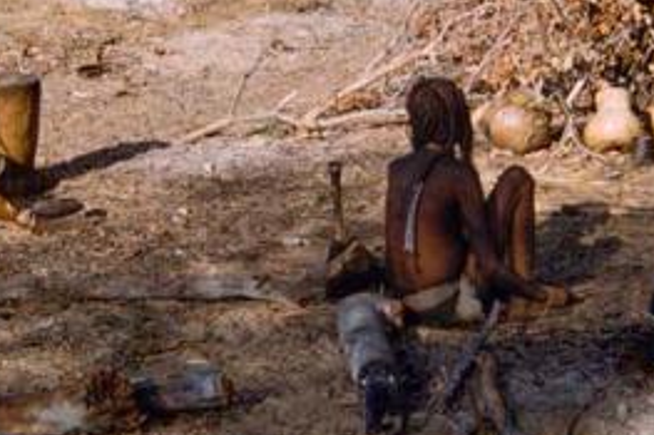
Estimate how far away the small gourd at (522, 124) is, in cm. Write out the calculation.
Endpoints: (484, 127), (551, 128)
Real size ≈ 36.5 cm
Size in pixels = √((551 − 484)² + (128 − 127)²) = 67 px
Focal length ≈ 1380 px
Distance from the camera = focal length × real size / size in pixels = 1380 × 36.5 / 67 = 751.8 cm
